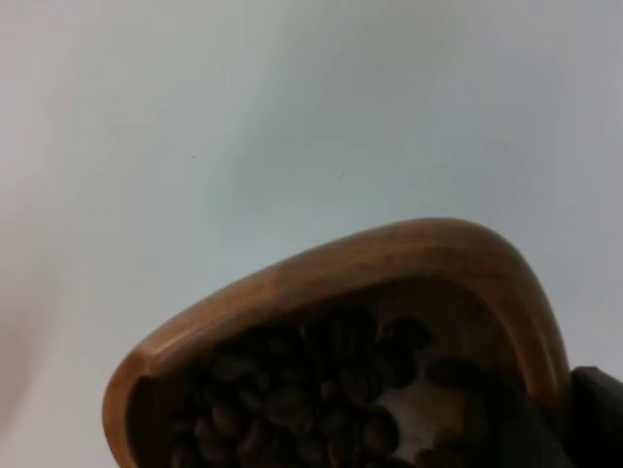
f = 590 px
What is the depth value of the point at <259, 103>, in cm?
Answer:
I'd say 35.4cm.
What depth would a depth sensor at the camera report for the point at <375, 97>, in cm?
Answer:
Somewhere near 35.5cm.
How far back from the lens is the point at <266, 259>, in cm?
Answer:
Its depth is about 35.2cm.
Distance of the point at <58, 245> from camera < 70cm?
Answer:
Yes.
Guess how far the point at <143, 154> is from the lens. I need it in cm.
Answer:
Somewhere near 35.3cm.
